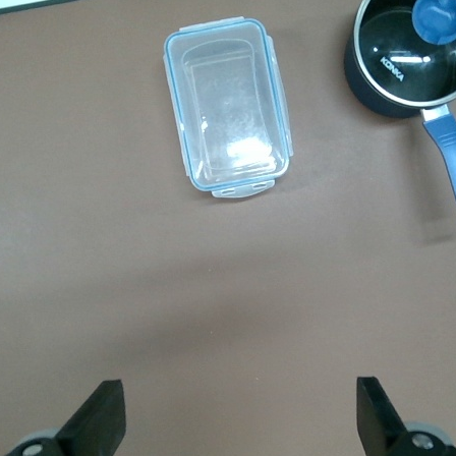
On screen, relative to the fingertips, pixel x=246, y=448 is lower.
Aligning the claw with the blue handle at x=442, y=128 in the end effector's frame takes 23.4 cm to the right and 16.3 cm up.
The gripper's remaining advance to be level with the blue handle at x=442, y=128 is 34.8 cm.
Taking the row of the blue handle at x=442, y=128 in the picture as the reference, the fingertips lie below it.
